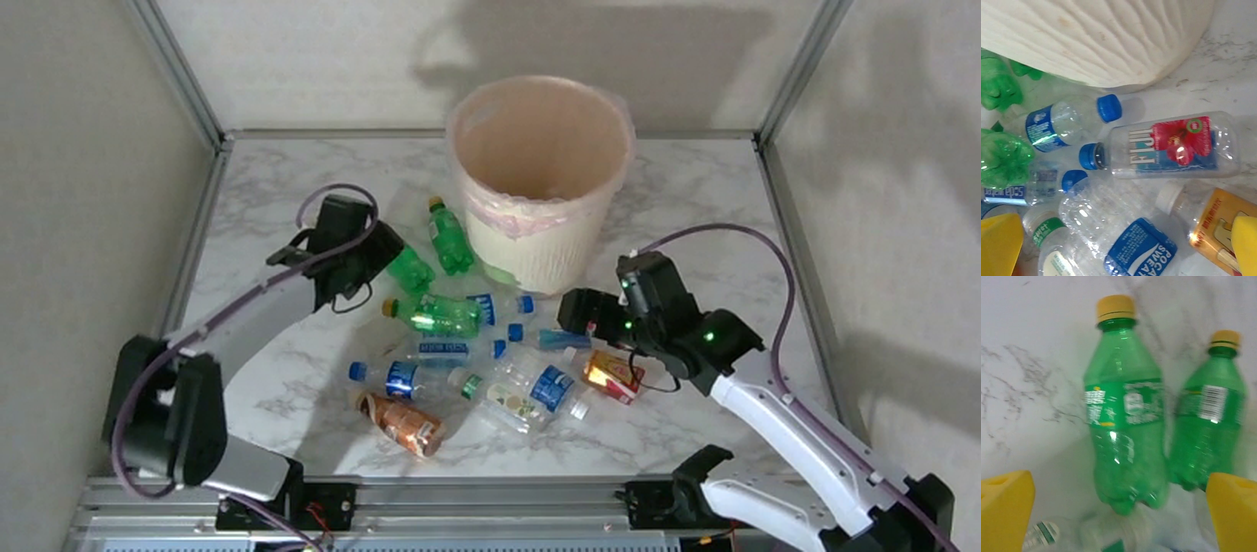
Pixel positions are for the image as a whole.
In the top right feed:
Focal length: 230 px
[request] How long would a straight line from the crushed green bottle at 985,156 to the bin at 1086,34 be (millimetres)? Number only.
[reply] 161
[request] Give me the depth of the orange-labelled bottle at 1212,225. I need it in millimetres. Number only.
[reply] 171
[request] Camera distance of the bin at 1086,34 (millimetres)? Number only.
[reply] 151
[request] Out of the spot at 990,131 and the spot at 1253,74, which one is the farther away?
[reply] spot at 990,131
